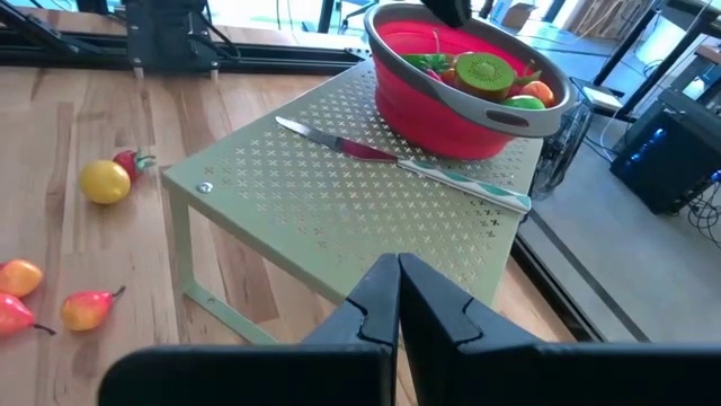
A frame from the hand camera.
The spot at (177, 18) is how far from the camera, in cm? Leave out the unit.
55

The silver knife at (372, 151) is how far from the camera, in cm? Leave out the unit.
31

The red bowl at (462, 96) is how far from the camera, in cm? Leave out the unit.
26

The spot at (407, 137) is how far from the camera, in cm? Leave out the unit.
33

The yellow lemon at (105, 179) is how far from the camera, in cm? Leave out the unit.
36

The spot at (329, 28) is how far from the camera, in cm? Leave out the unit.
274

